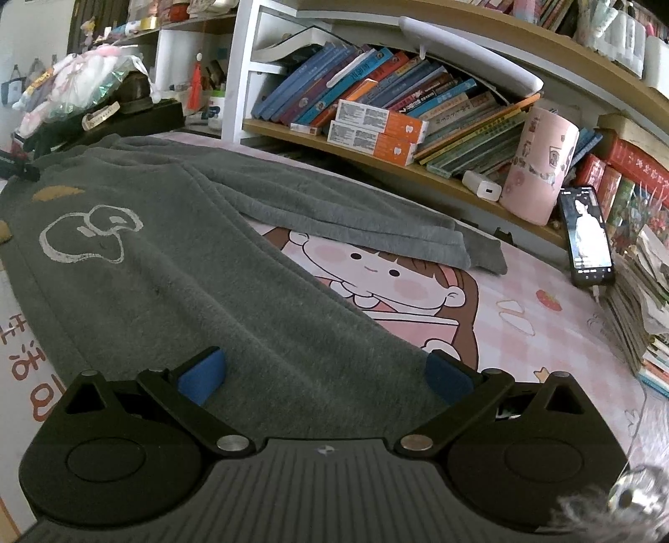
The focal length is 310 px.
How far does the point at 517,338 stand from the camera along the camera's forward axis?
0.215m

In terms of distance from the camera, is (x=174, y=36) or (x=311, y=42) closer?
(x=311, y=42)

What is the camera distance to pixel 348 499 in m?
0.041

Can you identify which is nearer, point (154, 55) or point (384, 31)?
point (384, 31)

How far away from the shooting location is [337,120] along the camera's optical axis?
467 mm

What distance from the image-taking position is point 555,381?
6.7cm

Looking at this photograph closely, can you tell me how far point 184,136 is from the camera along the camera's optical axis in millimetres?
567

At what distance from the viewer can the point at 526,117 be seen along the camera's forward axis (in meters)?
0.332

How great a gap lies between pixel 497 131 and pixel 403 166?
0.560ft

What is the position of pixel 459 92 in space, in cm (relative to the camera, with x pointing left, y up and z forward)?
(-21.4, 29.5, 39.6)

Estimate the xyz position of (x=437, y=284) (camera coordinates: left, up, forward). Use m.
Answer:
(-0.098, -0.005, 0.259)

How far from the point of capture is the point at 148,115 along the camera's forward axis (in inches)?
21.98

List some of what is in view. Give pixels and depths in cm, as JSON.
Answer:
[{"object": "bookshelf", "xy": [307, 138], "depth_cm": 50.3}, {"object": "pink cartoon mat", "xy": [522, 300], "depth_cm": 26.5}, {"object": "phone", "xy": [587, 238], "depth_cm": 32.7}, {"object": "white outline drawing", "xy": [88, 234], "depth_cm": 20.3}]

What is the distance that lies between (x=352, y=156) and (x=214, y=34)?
30.03 inches

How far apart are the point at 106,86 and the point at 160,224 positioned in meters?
0.524

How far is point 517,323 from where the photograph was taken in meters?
0.232

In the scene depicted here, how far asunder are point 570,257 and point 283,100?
22.99 inches

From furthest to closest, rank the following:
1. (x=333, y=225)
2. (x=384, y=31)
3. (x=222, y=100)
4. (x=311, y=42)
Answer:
(x=222, y=100) → (x=384, y=31) → (x=311, y=42) → (x=333, y=225)
